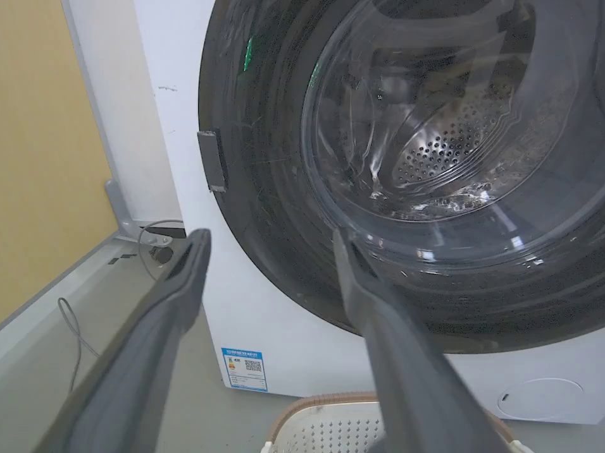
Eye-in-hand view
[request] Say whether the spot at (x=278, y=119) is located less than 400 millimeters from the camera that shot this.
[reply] Yes
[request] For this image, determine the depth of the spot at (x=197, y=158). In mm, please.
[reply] 331 millimeters
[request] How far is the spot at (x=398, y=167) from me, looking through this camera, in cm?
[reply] 36.3 centimeters
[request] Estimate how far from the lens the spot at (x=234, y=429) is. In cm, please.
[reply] 53.2 centimeters
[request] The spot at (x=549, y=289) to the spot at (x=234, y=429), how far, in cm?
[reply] 51.3 centimeters
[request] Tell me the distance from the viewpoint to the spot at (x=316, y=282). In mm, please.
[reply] 363 millimeters
